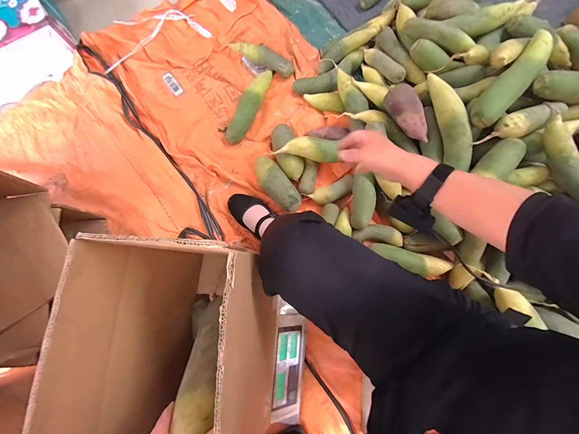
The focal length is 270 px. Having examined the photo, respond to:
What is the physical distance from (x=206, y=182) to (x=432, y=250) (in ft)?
2.169

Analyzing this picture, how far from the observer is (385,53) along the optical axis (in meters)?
0.771

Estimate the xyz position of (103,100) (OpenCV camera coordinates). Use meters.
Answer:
(-0.609, -0.383, 0.874)

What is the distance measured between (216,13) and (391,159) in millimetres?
942

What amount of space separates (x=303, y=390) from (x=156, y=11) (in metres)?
1.317

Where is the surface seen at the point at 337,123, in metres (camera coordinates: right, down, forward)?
(0.149, -0.288, 0.818)

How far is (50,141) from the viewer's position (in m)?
0.871

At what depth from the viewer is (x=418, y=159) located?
387 mm

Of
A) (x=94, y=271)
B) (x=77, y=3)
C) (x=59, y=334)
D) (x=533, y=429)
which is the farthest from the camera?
(x=77, y=3)

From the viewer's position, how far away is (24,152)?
0.868 metres

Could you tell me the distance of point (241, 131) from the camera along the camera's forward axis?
0.827 meters

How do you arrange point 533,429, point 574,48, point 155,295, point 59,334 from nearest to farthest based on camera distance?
point 533,429 < point 59,334 < point 155,295 < point 574,48

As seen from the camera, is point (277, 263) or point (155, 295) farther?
point (155, 295)

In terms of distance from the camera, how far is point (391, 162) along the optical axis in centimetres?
40.5

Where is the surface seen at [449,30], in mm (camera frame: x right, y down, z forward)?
(419, -487, 694)

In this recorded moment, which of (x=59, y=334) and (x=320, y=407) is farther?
(x=320, y=407)

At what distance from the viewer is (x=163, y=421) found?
1.018 ft

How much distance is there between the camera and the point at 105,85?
88.1 centimetres

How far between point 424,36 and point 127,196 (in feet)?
3.080

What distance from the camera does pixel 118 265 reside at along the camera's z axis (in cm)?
36.3

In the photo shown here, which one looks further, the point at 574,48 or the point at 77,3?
the point at 77,3

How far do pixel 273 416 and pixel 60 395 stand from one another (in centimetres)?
46.6

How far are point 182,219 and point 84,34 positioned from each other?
73.0 cm
